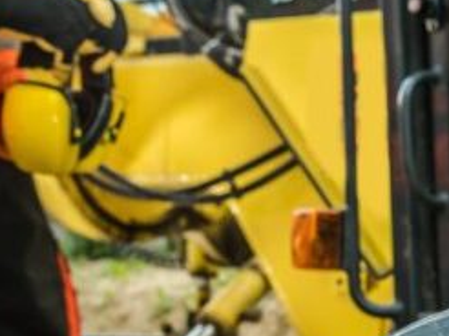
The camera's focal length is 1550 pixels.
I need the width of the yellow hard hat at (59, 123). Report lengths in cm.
20.6 cm
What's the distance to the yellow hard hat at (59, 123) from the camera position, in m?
3.093 m
